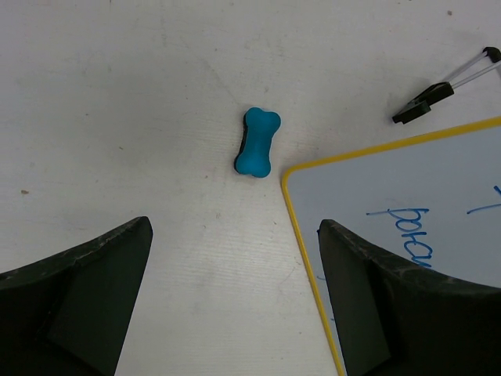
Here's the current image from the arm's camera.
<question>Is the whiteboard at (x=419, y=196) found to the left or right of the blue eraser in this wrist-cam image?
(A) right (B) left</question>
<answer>A</answer>
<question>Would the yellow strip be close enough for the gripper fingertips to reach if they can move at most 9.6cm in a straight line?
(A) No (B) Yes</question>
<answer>A</answer>
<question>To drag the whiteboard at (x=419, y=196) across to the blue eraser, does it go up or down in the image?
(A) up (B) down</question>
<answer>A</answer>
